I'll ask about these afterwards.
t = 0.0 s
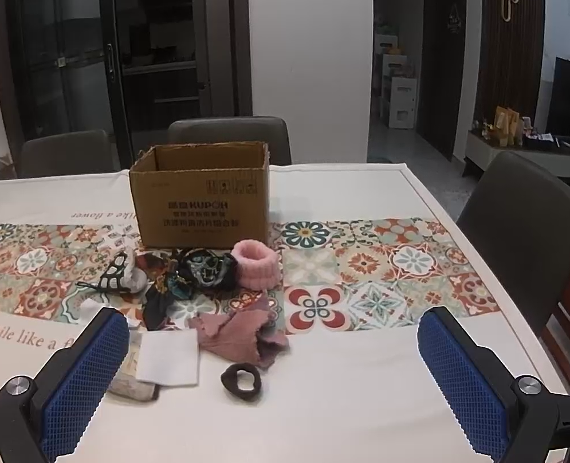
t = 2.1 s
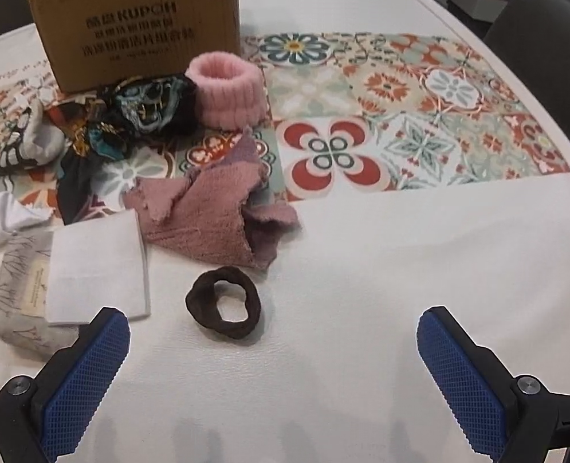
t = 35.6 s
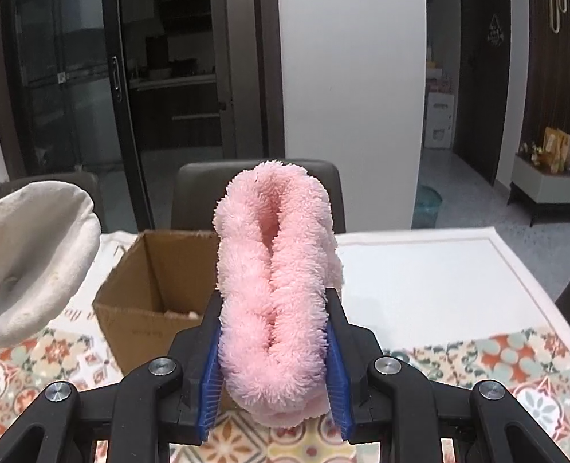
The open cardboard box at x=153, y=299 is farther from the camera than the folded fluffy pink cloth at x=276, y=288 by 0.33m.
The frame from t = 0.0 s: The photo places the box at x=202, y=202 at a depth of 0.57m.
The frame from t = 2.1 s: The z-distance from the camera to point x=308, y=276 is 0.24m.
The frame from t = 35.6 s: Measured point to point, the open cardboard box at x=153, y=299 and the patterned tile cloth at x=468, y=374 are 0.42m apart.
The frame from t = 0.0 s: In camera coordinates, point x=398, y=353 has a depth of 0.42m.
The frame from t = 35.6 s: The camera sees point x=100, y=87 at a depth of 1.42m.
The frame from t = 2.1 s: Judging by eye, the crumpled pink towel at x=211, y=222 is 0.23m from the camera.
